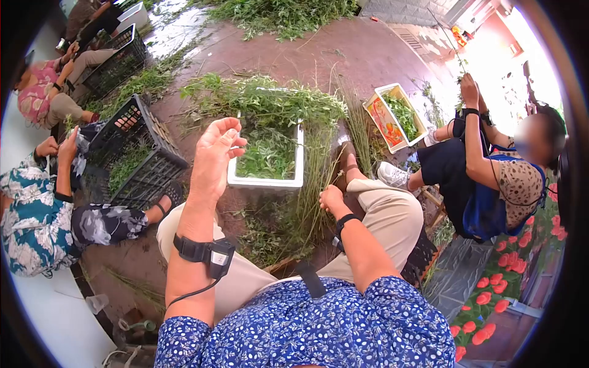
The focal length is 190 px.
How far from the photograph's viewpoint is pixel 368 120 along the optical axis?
0.888 meters

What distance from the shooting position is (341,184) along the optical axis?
2.593 ft

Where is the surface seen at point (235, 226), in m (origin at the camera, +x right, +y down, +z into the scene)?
(-0.210, 0.186, 0.781)

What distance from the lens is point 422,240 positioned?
0.561m

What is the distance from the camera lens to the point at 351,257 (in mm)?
386

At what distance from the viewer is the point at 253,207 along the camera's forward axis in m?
0.785

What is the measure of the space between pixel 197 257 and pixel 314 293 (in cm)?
22.8

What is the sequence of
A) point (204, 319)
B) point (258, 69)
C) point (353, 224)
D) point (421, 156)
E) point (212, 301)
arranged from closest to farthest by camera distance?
point (204, 319) < point (212, 301) < point (353, 224) < point (421, 156) < point (258, 69)

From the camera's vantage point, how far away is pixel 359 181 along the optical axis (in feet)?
2.054

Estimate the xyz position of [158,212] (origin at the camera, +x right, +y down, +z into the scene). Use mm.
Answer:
(-503, 116, 629)

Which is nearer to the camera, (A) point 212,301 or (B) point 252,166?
(A) point 212,301

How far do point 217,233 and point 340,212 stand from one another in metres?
0.325

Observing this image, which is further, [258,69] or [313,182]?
[258,69]

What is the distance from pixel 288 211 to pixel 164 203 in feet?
1.757

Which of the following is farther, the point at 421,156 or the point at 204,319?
the point at 421,156

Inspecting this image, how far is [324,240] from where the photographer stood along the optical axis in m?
0.784

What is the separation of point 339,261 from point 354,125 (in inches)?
27.04

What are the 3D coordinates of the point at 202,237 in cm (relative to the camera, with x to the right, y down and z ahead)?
(-13.1, 8.6, 27.5)

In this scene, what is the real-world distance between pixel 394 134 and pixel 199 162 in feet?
3.081

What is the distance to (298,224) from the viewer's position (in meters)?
0.759

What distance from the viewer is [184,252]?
0.835ft

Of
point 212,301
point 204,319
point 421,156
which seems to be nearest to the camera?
point 204,319

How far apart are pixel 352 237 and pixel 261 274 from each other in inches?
9.12
